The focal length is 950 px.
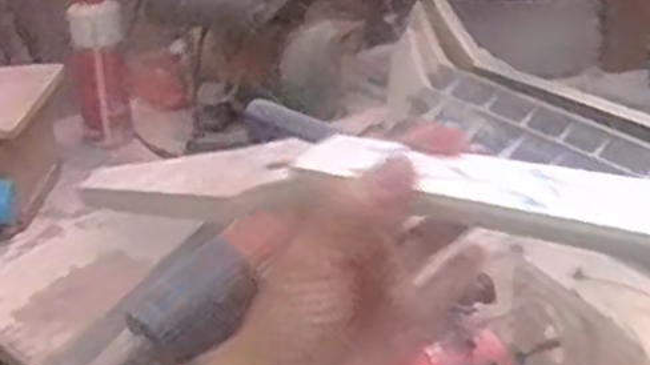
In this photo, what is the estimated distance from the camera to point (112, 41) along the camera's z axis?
1151 mm

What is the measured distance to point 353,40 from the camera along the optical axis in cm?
146.7

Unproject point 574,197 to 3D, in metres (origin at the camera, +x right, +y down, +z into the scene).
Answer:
(0.092, 0.005, 0.377)

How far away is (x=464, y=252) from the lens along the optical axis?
496 mm

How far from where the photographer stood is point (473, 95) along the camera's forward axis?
111.8 centimetres

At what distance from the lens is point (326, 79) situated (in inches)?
48.64

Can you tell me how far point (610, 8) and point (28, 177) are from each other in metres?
0.795

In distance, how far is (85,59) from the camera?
44.55 inches

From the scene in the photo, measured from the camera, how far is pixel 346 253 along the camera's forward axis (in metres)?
0.397

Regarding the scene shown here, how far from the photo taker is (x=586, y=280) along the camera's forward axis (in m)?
0.857

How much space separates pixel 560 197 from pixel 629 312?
50.7 centimetres

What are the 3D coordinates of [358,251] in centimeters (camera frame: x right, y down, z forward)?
(1.3, 2.8, 40.2)

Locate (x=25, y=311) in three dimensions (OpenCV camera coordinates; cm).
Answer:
(-27.4, 11.9, 84.5)

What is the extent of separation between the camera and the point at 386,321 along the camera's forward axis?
1.458 ft
